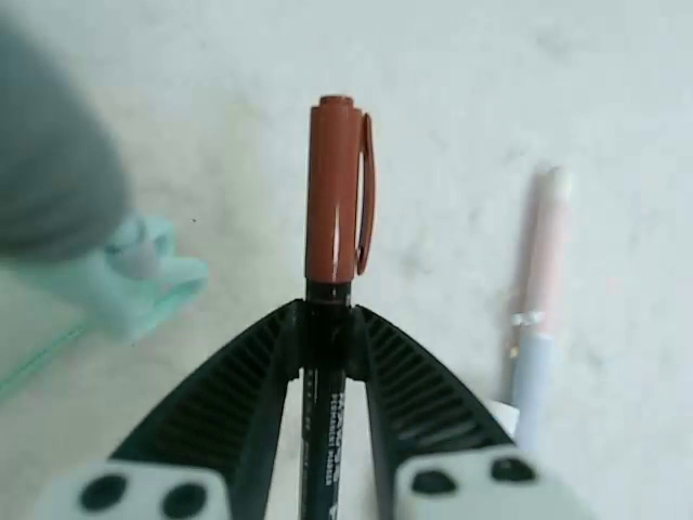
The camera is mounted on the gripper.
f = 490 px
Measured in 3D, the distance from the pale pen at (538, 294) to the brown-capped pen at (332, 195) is 141 millimeters.
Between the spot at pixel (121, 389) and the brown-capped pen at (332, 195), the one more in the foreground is the brown-capped pen at (332, 195).
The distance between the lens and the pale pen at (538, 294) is 230 millimeters.
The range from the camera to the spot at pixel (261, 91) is 242 millimeters.
